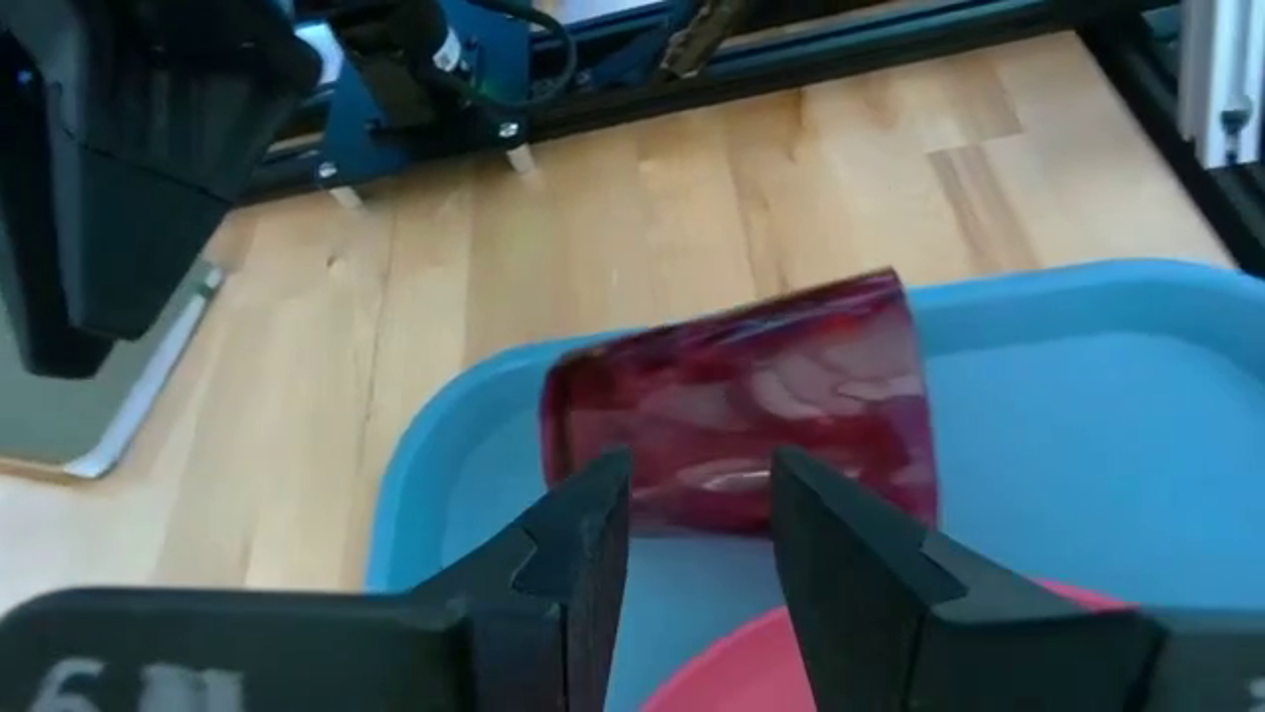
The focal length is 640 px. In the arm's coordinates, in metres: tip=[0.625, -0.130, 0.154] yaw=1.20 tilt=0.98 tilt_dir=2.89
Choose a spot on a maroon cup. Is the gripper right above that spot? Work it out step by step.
Maroon cup: pixel (752, 414)
Spot straight below the gripper: (737, 636)
Error right in the image: about 0.011 m
Error up in the image: about 0.041 m
Image right, in the arm's axes = (cos(yaw), sin(yaw)) = (cos(1.20), sin(1.20)) = (0.362, 0.932)
Image up, in the arm's axes = (-sin(yaw), cos(yaw)) = (-0.932, 0.362)
Move = error right * image right + error up * image up = 0.011 * (0.362, 0.932) + 0.041 * (-0.932, 0.362) = (-0.034, 0.025) m
New position = tip + move = (0.625, -0.130) + (-0.034, 0.025) = (0.591, -0.105) m
Distance to move = sqrt((-0.034)^2 + 0.025^2) = 0.042 m
Lined up (within 0.02 m)? 0.042 >= 0.02, so no
